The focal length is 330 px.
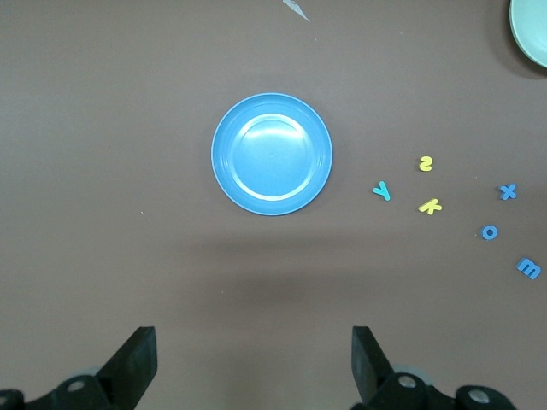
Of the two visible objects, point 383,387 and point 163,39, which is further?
point 163,39

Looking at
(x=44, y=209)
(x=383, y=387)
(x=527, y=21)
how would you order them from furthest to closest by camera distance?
(x=44, y=209) > (x=527, y=21) > (x=383, y=387)

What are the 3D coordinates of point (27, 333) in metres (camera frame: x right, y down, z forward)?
(-0.471, 0.237, 0.622)

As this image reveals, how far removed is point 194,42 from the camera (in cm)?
54.4

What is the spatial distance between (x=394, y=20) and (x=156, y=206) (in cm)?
50.3

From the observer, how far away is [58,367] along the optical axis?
0.63 meters

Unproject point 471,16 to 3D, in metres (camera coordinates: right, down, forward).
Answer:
(0.312, -0.308, 0.525)

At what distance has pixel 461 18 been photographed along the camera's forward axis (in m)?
0.53

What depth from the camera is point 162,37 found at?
0.54 m

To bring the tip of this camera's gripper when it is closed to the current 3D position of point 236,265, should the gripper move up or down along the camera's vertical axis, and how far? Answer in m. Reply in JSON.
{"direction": "down", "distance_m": 0.038}

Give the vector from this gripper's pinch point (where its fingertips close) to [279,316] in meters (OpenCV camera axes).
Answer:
(0.016, 0.133, 0.437)

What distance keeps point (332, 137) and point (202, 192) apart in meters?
0.24

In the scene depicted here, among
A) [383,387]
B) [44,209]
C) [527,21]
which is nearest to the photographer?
[383,387]

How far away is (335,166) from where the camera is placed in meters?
0.56

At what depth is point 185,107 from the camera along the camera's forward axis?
55.8 centimetres

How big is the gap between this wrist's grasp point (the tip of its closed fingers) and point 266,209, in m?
0.40

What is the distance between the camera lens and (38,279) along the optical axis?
1.996 ft

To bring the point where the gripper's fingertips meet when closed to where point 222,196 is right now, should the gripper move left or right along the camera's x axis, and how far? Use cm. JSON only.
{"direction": "left", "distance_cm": 8.3}

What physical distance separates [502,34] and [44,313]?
93.3 centimetres

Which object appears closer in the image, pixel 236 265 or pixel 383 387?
pixel 383 387

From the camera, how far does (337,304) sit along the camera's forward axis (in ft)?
1.95

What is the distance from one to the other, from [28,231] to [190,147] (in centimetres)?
33.8

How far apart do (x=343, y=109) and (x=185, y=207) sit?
0.32 metres

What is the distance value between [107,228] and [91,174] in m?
0.10

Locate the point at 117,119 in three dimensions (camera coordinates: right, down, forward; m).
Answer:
(-0.272, -0.154, 0.565)

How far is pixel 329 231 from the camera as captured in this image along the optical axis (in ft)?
1.90
